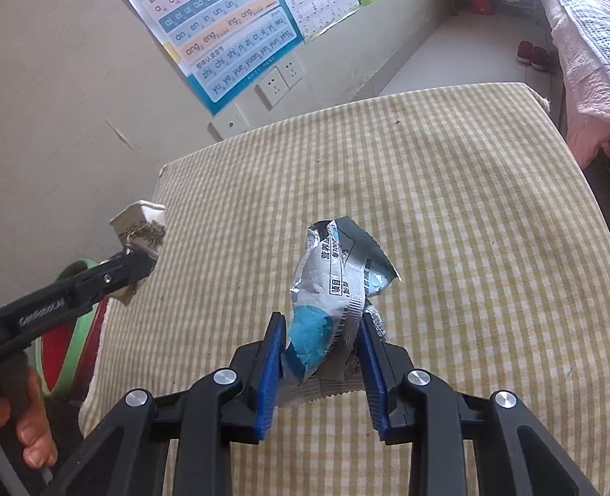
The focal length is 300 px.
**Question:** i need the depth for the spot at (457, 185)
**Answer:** roughly 21.2 cm

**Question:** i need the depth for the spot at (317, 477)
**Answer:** roughly 14.4 cm

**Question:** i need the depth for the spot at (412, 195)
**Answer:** roughly 22.4 cm

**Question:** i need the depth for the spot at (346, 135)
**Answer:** roughly 29.9 cm

